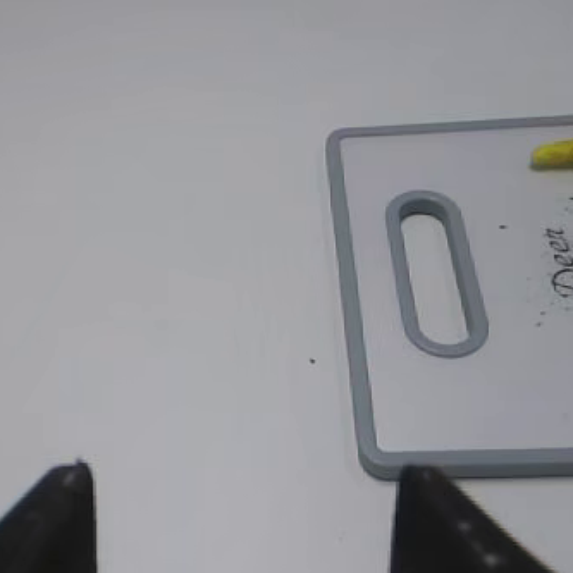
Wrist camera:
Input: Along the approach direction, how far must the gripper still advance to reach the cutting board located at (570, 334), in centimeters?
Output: approx. 27.6 centimeters
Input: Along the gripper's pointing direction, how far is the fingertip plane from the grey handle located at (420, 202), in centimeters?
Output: approx. 36.0 centimeters
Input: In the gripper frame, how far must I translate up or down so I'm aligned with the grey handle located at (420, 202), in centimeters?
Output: down 3.9 centimeters
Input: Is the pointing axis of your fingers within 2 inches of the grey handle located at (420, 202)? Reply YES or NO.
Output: NO
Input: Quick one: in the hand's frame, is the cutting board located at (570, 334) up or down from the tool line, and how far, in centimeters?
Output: down 8.3 centimeters
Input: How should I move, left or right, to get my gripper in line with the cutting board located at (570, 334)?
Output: right
